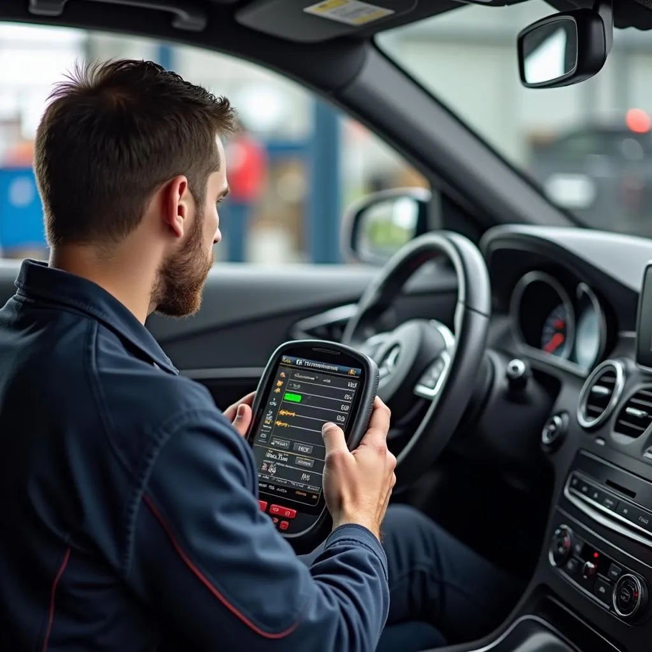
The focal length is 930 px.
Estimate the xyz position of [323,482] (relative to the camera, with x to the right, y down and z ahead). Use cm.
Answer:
(0, 20, 121)

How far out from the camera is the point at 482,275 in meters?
1.83

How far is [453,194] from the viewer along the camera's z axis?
2393 mm

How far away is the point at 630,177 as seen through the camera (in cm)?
983

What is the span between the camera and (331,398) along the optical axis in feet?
4.73

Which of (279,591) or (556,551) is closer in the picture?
(279,591)

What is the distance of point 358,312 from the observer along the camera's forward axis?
7.25 ft

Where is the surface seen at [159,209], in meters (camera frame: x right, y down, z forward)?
(-0.19, -0.14, 1.08)

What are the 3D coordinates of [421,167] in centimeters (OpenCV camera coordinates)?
(25, -41, 238)

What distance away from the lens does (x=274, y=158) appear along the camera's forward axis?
8836mm

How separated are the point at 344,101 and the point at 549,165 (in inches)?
353

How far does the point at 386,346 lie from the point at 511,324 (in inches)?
16.1

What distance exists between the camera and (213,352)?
2.53 metres

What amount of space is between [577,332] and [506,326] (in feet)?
0.63

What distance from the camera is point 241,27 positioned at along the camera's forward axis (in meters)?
2.11

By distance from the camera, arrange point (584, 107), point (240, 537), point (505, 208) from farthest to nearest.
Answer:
point (584, 107), point (505, 208), point (240, 537)

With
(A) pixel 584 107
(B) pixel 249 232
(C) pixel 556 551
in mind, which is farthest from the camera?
(A) pixel 584 107

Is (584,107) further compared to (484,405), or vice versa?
(584,107)

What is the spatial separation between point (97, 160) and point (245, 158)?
296 inches

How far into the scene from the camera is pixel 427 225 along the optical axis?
2660 mm

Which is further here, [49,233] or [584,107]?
[584,107]

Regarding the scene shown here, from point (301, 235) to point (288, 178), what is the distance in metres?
0.66

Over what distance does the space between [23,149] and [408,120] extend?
640cm
